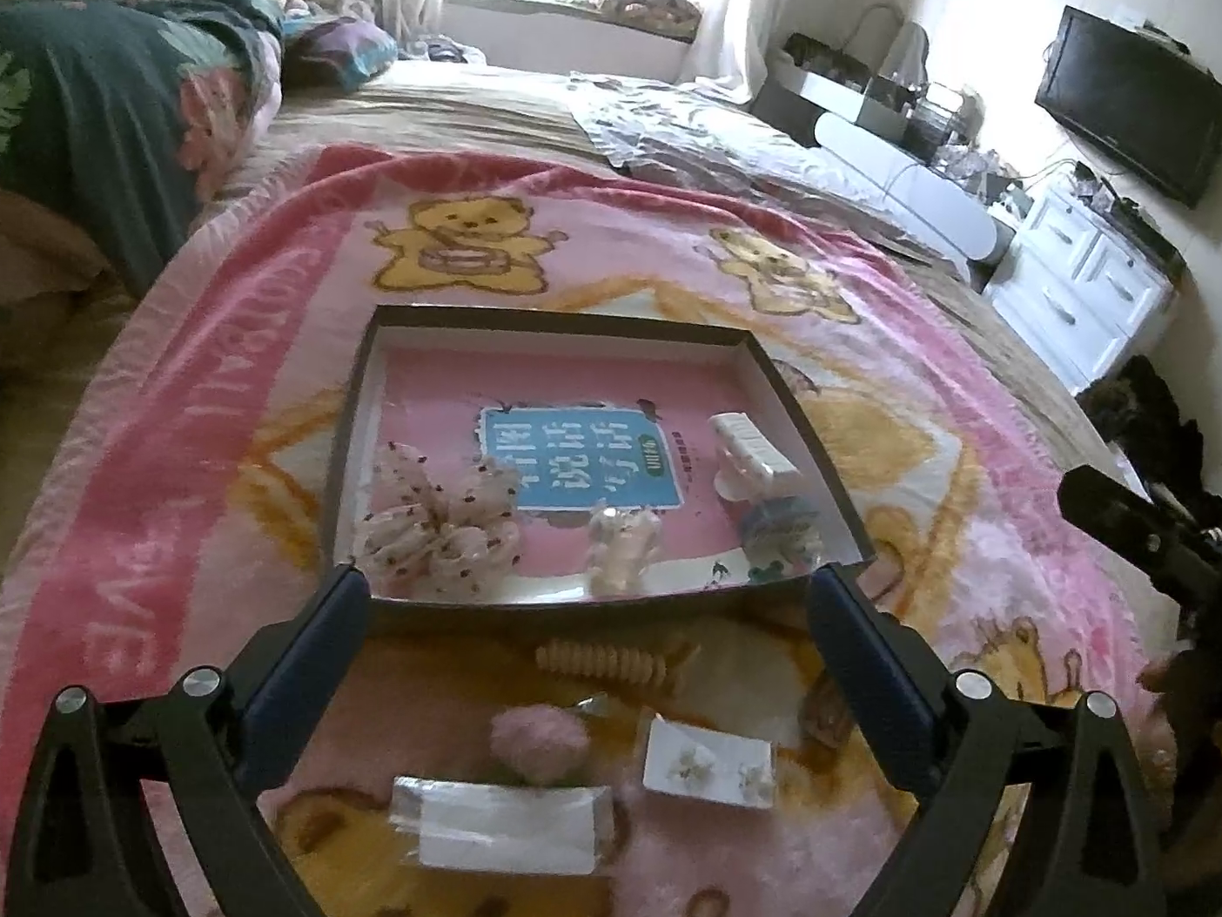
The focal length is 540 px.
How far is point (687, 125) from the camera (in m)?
1.153
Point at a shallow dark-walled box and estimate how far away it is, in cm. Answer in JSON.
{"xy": [565, 326], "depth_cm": 39.9}
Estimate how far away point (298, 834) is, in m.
0.151
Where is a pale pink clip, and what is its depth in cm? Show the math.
Position in the image: (626, 546)
Opposite edges: (588, 551), (655, 555)
Apparent size = sqrt((655 - 588)^2 + (555 - 551)^2) = 67 px
Physical size: about 3.4 cm
Depth = focal length * physical size / apparent size = 540 * 3.4 / 67 = 27.4 cm
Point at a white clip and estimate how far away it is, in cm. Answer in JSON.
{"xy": [752, 450], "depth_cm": 32.2}
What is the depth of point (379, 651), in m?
0.226
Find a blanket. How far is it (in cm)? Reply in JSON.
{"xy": [177, 428], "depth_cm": 28.6}
